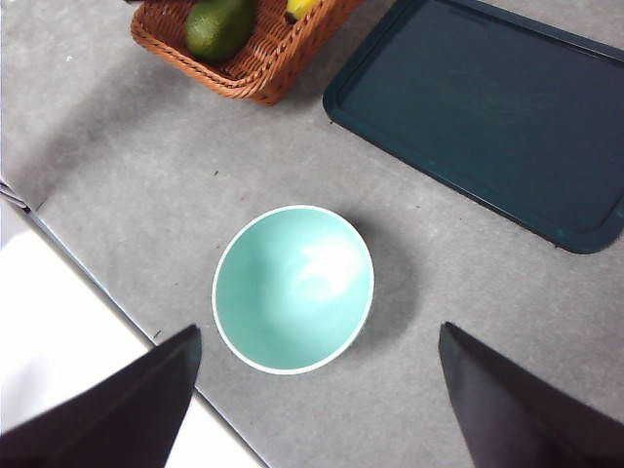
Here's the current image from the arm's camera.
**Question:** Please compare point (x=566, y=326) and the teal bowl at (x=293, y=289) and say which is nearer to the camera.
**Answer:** Point (x=566, y=326).

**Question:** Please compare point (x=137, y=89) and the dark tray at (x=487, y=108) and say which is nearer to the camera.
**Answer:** The dark tray at (x=487, y=108).

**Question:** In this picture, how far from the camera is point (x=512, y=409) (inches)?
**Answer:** 3.3in.

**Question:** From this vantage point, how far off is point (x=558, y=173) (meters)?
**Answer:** 0.334m.

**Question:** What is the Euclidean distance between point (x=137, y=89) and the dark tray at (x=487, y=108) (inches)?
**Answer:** 14.8in.

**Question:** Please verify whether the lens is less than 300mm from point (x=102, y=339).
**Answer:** No.

